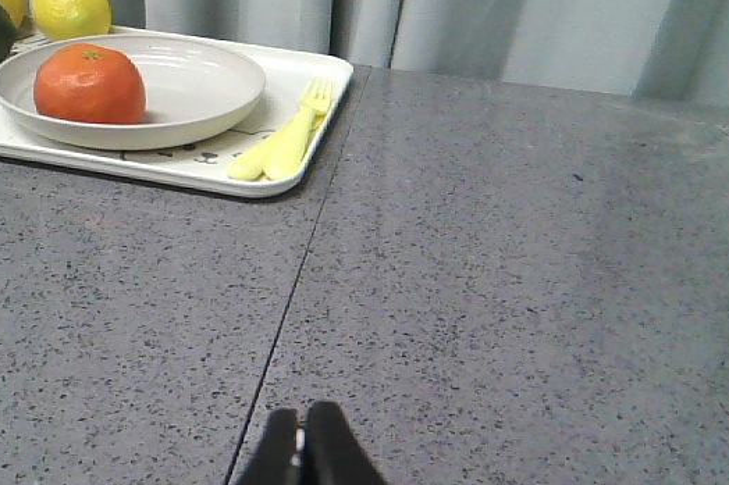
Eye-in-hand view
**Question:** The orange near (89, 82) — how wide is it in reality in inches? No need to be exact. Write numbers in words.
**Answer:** Three inches

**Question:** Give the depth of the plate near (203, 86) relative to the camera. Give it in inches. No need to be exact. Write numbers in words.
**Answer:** Twenty-three inches

